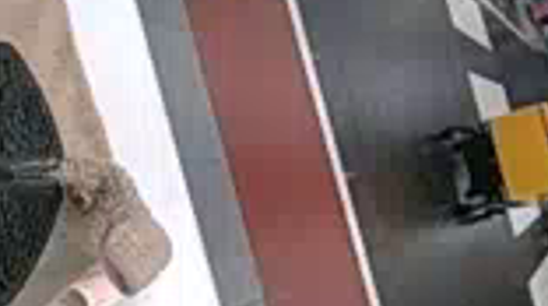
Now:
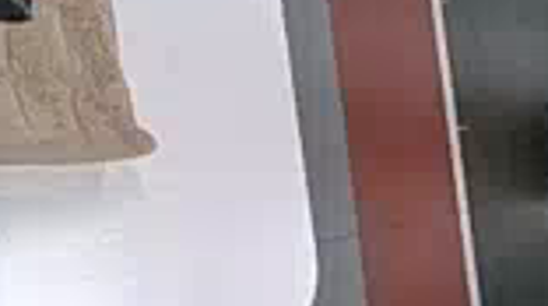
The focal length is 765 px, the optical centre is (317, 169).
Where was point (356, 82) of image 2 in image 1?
[241, 149]
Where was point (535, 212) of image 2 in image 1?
[430, 243]
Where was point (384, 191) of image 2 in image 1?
[283, 251]
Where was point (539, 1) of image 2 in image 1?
[403, 41]
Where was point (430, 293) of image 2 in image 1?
out of view
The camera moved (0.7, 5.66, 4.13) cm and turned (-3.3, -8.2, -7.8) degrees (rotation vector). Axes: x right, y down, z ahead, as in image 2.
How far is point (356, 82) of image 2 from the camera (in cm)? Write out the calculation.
Match in image 1: (241, 149)
Lens distortion: small
With the camera's turn undone = (241, 149) rotated by (3.3, 8.2, 7.8) degrees = (357, 102)
Disparity in y = 102 - 82 = 20 px
Pixels from centre = 102 - 169 = -67 px
Depth = (focal length × move down - pixels from centre × move ahead) / disparity = (765 × 5.66 - (-67) × 4.13) / 20 = (4329.9 - (-276.71)) / 20 = 4606.61 / 20 = 230.3 cm
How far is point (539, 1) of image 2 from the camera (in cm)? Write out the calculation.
Match in image 1: (403, 41)
Lens distortion: small
With the camera's turn undone = (403, 41) rotated by (3.3, 8.2, 7.8) degrees = (538, 12)
Disparity in y = 12 - 1 = 11 px
Pixels from centre = 12 - 169 = -157 px
Depth = (focal length × move down - pixels from centre × move ahead) / disparity = (765 × 5.66 - (-157) × 4.13) / 11 = (4329.9 - (-648.41)) / 11 = 4978.31 / 11 = 452.6 cm
